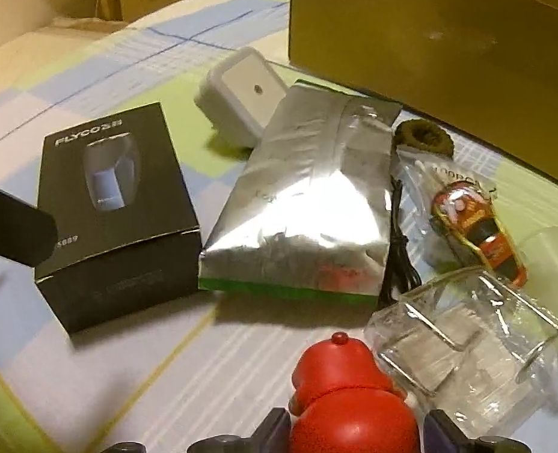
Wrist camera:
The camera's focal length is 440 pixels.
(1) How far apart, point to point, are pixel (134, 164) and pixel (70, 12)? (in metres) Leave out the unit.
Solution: 1.695
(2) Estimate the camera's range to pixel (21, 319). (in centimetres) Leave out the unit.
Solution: 21.5
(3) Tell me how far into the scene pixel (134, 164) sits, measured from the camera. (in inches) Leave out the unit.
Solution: 9.0
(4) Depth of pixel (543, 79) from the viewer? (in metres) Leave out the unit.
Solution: 0.266
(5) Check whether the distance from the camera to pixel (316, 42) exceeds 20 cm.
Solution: Yes.
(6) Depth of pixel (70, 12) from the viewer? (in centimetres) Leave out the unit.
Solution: 149.6
